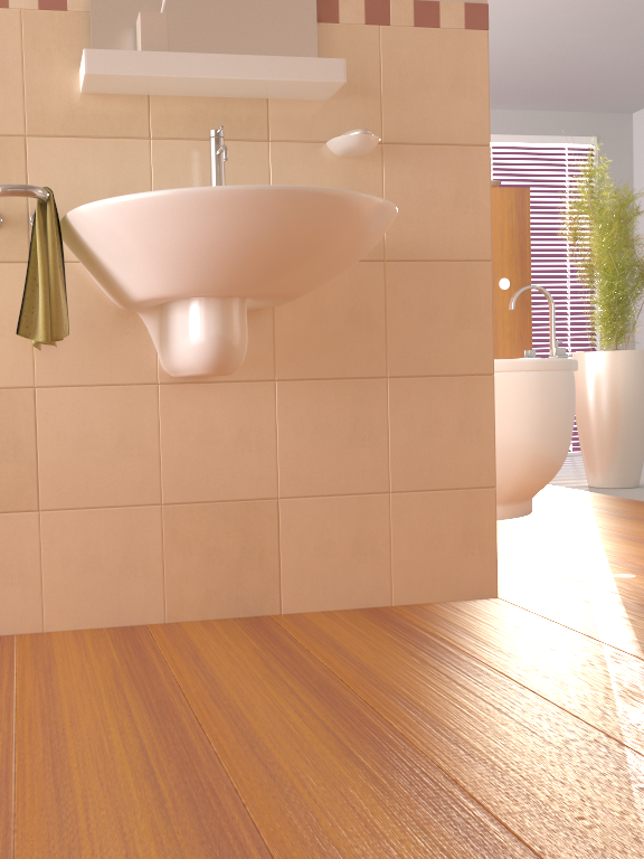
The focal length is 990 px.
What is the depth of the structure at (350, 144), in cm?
221.0
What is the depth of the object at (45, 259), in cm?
196.4
